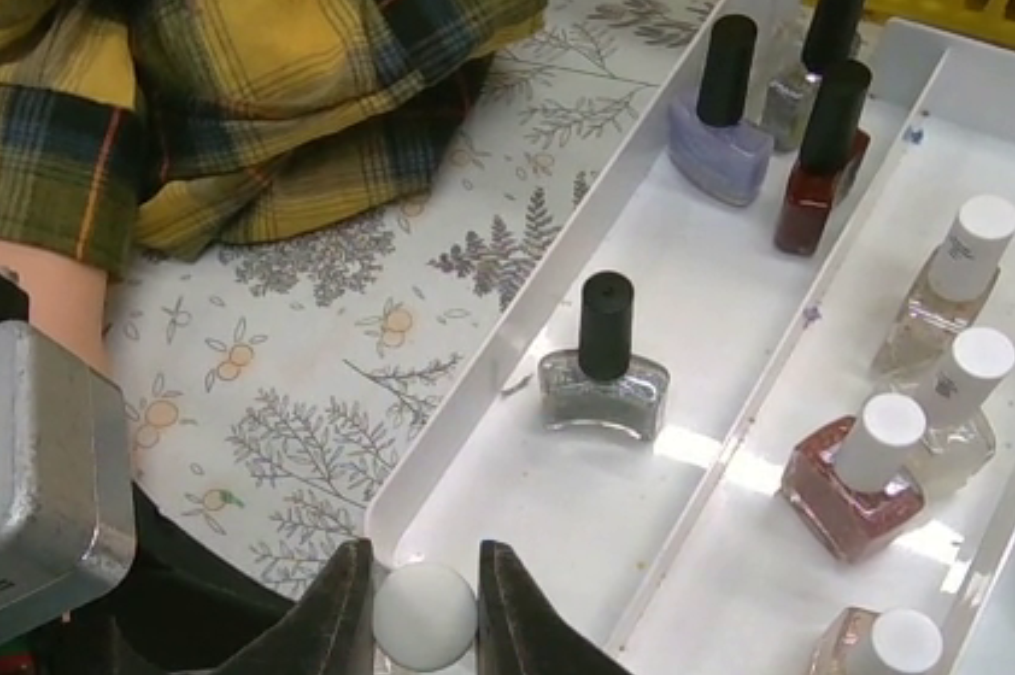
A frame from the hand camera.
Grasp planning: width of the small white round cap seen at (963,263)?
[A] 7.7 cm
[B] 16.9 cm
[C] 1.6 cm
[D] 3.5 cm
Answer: C
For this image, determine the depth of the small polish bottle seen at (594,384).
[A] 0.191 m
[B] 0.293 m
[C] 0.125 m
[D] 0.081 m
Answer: B
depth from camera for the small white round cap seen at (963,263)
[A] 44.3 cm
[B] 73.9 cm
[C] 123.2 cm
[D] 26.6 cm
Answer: D
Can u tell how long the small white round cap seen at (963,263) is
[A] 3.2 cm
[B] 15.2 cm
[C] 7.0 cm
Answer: A
